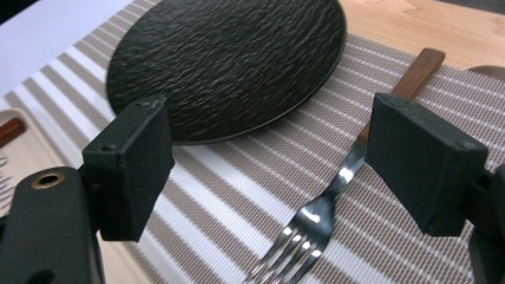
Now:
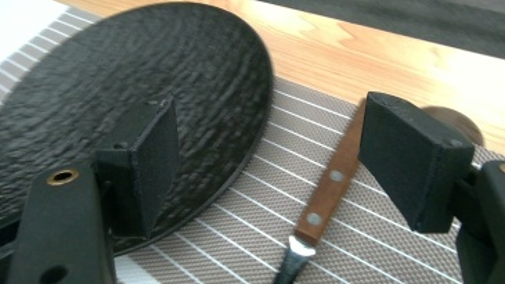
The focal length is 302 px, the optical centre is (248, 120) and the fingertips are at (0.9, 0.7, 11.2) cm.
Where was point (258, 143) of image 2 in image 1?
[328, 79]
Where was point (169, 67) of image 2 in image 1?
[253, 21]
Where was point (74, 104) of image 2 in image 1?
[174, 45]
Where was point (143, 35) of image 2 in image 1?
out of view
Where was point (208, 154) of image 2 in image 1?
[287, 81]
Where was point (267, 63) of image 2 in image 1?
[342, 15]
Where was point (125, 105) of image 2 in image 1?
[215, 48]
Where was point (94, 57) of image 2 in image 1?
[189, 12]
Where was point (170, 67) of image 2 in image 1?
[254, 21]
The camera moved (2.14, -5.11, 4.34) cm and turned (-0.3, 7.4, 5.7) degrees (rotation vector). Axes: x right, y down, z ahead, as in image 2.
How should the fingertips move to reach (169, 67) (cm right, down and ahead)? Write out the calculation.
In image 1: (253, 21)
Lens distortion: small
Without the rotation = (253, 21) rotated by (0.3, -7.4, -5.7) degrees = (204, 20)
Parallax in y = 20 - 67 = -47 px
Pixels from centre = 20 - 120 = -100 px
Depth = (focal length * move down - pixels from centre * move ahead) / parallax = (302 * (-5.11) - (-100) * 4.34) / (-47) = (-1543.22 - (-434)) / (-47) = -1109.22 / (-47) = 23.6 cm
Right of the camera = (x - centre x) * depth / focal length = (169 - 248) * 23.6 / 302 = -6.2 cm
Down from the camera = (y - centre y) * depth / focal length = (67 - 120) * 23.6 / 302 = -4.1 cm
From the fingertips = (right, down, depth) - fingertips = (-6.2, -4.1, 23.6) - (0.9, 0.7, 11.2) = (-7.1, -4.8, 12.4) cm
Would the fingertips close on that exact spot? no
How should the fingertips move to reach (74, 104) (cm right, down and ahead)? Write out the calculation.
In image 1: (174, 45)
Lens distortion: small
Without the rotation = (174, 45) rotated by (0.3, -7.4, -5.7) degrees = (123, 50)
Parallax in y = 50 - 104 = -54 px
Pixels from centre = 50 - 120 = -70 px
Depth = (focal length * move down - pixels from centre * move ahead) / parallax = (302 * (-5.11) - (-70) * 4.34) / (-54) = (-1543.22 - (-303.8)) / (-54) = -1239.42 / (-54) = 23.0 cm
Right of the camera = (x - centre x) * depth / focal length = (74 - 248) * 23.0 / 302 = -13.3 cm
Down from the camera = (y - centre y) * depth / focal length = (104 - 120) * 23.0 / 302 = -1.2 cm
From the fingertips = (right, down, depth) - fingertips = (-13.3, -1.2, 23.0) - (0.9, 0.7, 11.2) = (-14.2, -1.9, 11.8) cm
Would the fingertips close on that exact spot? no
